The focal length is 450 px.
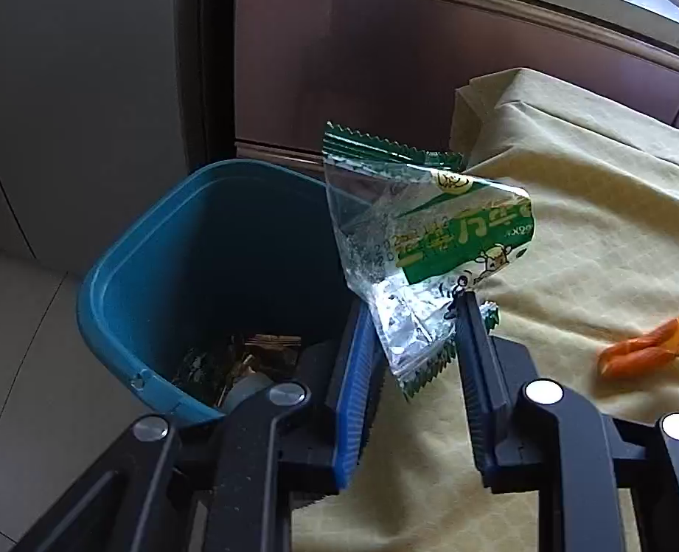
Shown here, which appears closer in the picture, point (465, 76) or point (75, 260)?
point (465, 76)

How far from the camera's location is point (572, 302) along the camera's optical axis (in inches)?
8.65

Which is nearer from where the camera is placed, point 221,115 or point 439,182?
point 439,182

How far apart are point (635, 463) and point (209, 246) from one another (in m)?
0.350

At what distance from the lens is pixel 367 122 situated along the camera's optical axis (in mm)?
659

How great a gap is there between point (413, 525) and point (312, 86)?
60.4cm

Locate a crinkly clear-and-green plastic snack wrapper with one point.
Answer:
(408, 247)

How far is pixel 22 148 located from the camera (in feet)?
2.223

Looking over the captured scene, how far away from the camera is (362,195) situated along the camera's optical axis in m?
0.116

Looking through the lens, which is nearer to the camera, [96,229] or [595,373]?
[595,373]

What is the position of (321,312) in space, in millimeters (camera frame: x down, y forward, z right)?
(33, 406, -17)

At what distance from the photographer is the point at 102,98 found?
578 mm

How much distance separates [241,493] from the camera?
0.206ft

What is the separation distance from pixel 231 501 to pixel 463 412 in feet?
0.458

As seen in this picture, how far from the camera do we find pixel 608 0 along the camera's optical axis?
441 mm

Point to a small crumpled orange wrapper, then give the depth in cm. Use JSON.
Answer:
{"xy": [666, 339], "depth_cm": 18.2}

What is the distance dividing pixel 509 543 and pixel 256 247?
297 millimetres

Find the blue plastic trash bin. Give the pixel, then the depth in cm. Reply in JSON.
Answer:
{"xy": [164, 277], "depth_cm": 33.7}

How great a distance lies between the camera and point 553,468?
64 millimetres

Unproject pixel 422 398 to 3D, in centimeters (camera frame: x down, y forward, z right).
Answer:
(5.3, 19.0, 3.4)
